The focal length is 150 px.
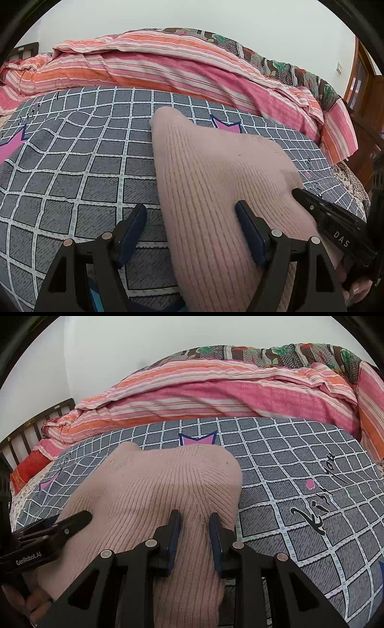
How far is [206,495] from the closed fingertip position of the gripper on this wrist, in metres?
0.03

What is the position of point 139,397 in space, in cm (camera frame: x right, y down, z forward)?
(-17.0, -25.0, 37.8)

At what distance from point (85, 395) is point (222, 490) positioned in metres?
1.25

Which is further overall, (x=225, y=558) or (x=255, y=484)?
(x=255, y=484)

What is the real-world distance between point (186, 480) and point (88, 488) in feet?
0.41

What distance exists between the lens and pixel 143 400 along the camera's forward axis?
378mm

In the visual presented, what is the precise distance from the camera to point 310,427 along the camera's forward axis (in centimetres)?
24.2

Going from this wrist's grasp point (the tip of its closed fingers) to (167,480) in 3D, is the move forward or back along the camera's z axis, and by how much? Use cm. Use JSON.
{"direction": "forward", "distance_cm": 2.6}

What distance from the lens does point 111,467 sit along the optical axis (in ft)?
0.68

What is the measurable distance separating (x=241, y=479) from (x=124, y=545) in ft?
0.41

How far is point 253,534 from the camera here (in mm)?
121

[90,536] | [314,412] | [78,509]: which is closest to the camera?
[90,536]

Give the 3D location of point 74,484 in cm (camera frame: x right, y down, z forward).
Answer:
(-27.7, 1.0, 25.7)

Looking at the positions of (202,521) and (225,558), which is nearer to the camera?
(225,558)

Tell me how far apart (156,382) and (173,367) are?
7.4 cm

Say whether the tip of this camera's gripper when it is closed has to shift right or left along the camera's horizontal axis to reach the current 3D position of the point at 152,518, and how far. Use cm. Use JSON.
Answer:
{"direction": "left", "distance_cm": 3.7}

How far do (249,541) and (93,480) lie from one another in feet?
0.66

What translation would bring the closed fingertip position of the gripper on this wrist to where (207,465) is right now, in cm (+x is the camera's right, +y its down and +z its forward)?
(1.3, -5.2, 3.6)

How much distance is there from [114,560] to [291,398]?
42.4 centimetres

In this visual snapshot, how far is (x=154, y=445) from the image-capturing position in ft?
1.02

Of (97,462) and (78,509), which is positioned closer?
(78,509)

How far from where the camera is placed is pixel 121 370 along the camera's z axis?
581 mm

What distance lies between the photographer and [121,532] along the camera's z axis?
10.9cm

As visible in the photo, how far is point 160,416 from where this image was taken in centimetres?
39.2

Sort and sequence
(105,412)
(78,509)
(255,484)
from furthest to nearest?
(105,412) → (255,484) → (78,509)

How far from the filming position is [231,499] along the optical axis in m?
0.13

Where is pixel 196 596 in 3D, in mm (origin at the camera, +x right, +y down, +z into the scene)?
(1, 70, 70)
